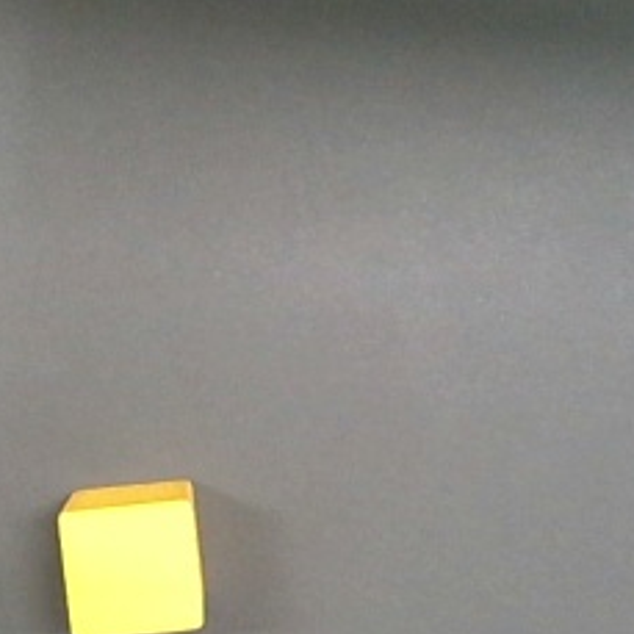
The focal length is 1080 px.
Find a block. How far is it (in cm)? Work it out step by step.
Pixel: (134, 563)
Edge pixels: (65, 567), (197, 554)
Size in the image = √((197 - 65)² + (567 - 554)²) = 133 px
True size ≈ 4.9 cm
Depth = focal length × true size / size in the image = 1080 × 4.9 / 133 = 39.8 cm
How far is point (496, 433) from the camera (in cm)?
44.2
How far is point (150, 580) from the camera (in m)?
0.400
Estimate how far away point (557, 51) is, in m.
0.430
